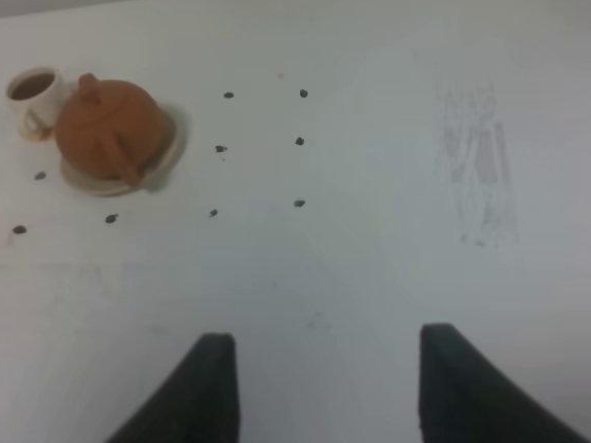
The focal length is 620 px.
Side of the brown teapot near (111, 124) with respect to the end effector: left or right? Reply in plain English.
To reach the brown teapot near (111, 124), the hand has to go left.
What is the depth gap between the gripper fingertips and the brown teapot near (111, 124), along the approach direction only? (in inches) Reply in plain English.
Along where the gripper points, the separation between its tips and the brown teapot near (111, 124) is 15.2 in.
